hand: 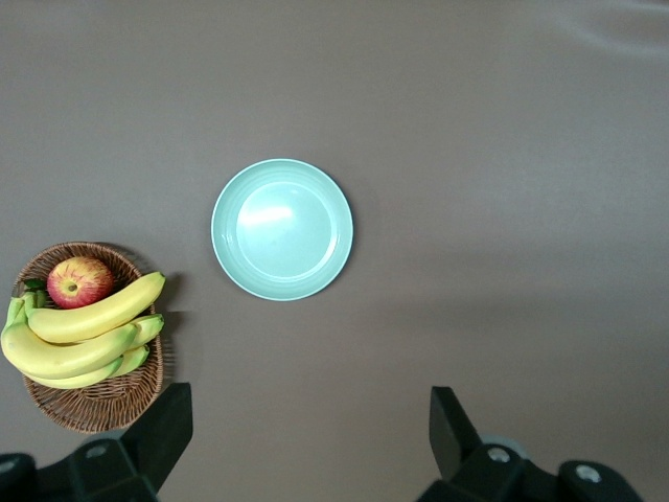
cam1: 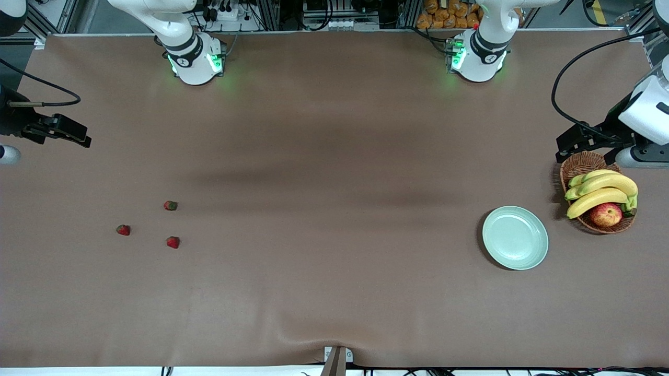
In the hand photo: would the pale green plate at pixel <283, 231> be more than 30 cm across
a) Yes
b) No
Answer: b)
